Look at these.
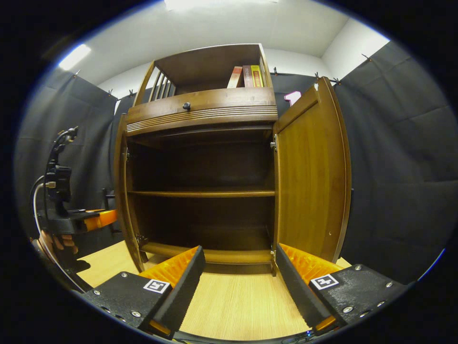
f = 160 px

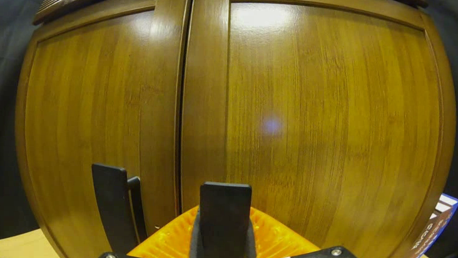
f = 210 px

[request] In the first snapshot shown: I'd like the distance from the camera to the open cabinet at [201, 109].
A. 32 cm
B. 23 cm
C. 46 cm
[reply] C. 46 cm
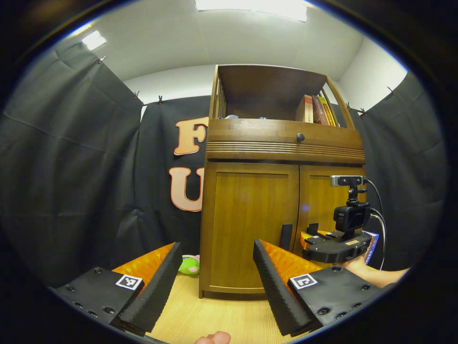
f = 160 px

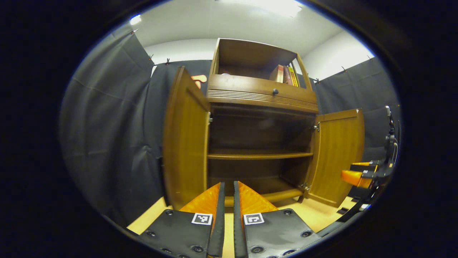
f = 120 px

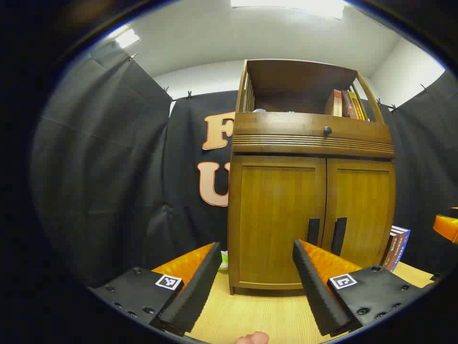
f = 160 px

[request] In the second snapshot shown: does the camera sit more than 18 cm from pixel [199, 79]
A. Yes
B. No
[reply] B. No
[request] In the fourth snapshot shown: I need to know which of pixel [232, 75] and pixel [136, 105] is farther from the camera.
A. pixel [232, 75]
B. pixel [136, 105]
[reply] B. pixel [136, 105]
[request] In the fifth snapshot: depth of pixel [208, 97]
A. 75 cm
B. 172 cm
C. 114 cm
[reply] C. 114 cm
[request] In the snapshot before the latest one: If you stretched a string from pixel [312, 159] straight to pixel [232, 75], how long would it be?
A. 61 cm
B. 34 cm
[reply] A. 61 cm
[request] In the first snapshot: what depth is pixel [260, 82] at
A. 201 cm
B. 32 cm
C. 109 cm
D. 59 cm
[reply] D. 59 cm
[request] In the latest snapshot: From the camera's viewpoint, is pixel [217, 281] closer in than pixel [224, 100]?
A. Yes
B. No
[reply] A. Yes
